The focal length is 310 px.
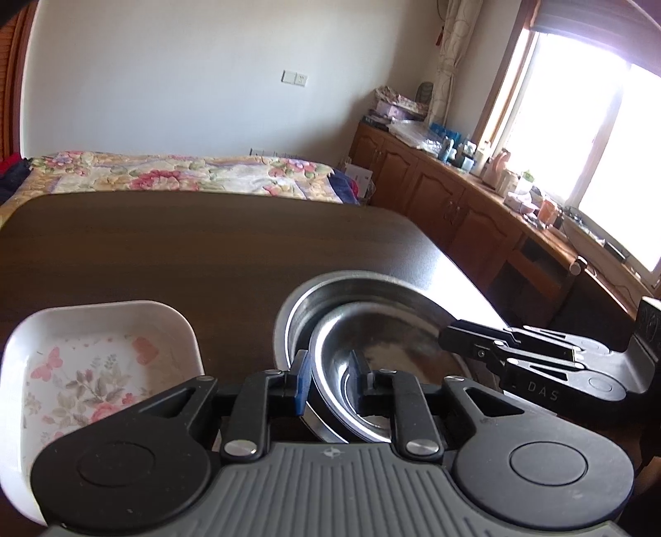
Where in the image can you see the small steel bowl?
(374, 362)

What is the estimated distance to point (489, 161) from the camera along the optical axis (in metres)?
1.632

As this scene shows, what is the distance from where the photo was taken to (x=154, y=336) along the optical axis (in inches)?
7.85

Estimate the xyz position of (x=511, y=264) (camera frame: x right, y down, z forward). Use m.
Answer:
(0.798, -0.104, 1.230)

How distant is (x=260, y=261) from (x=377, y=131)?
203.4cm

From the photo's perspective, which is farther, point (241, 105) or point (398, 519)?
point (241, 105)

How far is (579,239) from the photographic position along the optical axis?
119.1 centimetres

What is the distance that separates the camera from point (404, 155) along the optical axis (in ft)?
5.891

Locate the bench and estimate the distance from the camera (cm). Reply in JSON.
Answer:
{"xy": [165, 248], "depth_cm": 30.6}

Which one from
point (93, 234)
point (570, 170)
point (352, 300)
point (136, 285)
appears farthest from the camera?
point (570, 170)

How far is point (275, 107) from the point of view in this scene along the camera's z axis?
6.145ft

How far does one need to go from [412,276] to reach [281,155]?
204.9 cm

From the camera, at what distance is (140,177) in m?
0.963

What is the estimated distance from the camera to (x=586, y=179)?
3.925 ft

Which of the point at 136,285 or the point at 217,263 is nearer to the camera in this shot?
the point at 136,285

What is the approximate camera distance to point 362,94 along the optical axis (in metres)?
2.029

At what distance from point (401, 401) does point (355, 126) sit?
8.169 ft

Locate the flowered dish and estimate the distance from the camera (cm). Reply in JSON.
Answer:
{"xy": [95, 363], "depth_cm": 16.3}

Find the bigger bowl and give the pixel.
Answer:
[314,293]

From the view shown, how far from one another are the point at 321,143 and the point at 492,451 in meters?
2.435

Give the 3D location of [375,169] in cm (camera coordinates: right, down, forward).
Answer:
(28.9, -84.2, 206.3)
